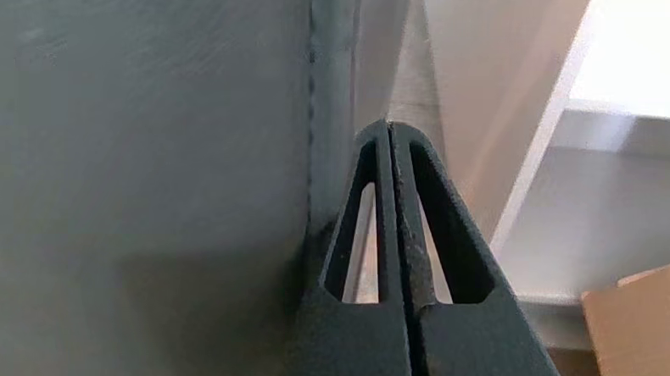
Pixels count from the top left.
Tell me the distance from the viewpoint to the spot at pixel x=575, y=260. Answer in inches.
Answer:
approx. 31.3 inches
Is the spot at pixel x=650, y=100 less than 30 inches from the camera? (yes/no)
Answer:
yes
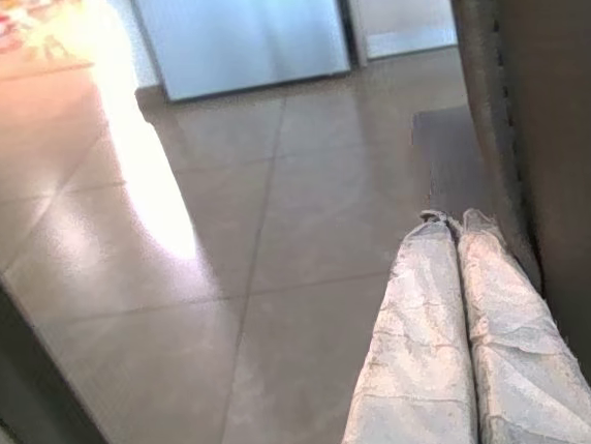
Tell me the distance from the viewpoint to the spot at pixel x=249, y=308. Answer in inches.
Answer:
approx. 50.4 inches
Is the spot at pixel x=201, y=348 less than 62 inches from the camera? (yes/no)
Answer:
yes
